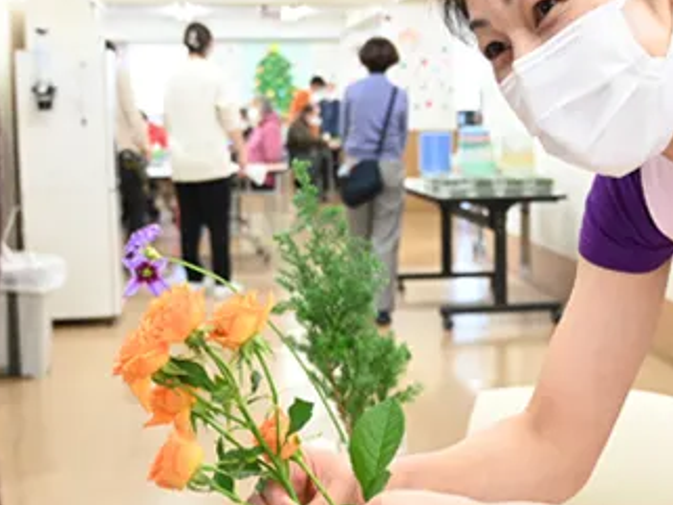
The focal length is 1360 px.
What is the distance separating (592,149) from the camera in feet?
4.80

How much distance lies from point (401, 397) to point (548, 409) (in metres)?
0.26

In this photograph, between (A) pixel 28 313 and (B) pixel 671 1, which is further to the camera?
(A) pixel 28 313

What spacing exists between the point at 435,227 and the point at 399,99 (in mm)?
6763

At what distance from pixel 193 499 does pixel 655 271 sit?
330 cm

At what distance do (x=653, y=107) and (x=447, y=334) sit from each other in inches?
247

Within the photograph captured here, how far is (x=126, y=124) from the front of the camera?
9.49 meters

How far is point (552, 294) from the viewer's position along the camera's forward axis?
8.91 meters

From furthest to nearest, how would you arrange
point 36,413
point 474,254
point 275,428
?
point 474,254 → point 36,413 → point 275,428

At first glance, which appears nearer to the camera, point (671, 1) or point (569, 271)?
point (671, 1)

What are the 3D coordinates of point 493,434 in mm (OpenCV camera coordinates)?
(190, 220, 1623)

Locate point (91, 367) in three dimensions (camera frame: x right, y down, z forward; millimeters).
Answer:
(-1231, 587, 6988)

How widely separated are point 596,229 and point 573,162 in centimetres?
11

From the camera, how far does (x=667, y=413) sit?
215cm

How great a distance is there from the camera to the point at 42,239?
27.3 feet

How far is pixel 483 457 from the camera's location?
1.59 m

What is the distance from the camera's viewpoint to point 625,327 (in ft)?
5.23

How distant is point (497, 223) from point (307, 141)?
446 centimetres

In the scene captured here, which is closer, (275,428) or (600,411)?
(275,428)

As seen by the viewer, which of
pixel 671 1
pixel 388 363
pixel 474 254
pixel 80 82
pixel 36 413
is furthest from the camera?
pixel 474 254

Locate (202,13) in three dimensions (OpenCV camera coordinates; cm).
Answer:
(-211, -379, 2231)

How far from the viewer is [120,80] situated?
9.39m

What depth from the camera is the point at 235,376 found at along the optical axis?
1.10 meters
